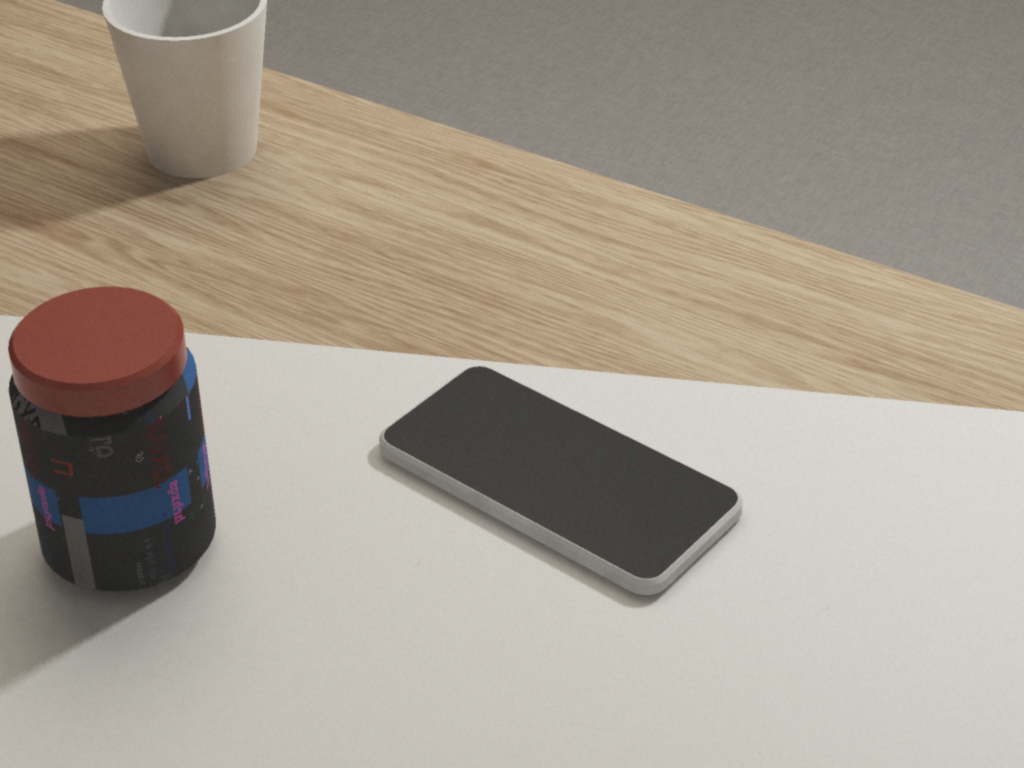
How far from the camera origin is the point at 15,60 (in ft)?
3.444

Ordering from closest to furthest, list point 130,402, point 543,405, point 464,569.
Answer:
1. point 130,402
2. point 464,569
3. point 543,405

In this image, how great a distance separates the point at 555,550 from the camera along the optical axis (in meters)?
0.741

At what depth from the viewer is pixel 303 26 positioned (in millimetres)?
2780

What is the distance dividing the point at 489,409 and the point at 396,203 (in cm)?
17.7

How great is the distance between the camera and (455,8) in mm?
2823

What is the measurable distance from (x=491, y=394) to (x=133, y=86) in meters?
0.258

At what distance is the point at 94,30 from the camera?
107.7 cm

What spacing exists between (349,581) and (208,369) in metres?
0.148

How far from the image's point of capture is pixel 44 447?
68.0 centimetres

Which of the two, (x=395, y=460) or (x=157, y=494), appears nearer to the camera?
(x=157, y=494)

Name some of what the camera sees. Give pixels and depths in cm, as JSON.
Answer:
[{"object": "jar", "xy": [112, 438], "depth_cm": 67.3}, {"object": "phone", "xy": [563, 478], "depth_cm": 76.4}]

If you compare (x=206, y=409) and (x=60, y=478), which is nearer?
(x=60, y=478)

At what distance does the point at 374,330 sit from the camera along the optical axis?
2.809 feet

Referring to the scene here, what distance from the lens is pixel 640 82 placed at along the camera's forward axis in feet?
8.699

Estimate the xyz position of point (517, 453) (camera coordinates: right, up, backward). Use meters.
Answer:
(0.002, -0.028, -0.776)

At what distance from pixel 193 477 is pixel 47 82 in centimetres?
39.8

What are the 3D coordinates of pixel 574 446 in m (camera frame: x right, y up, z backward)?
(0.025, -0.025, -0.779)
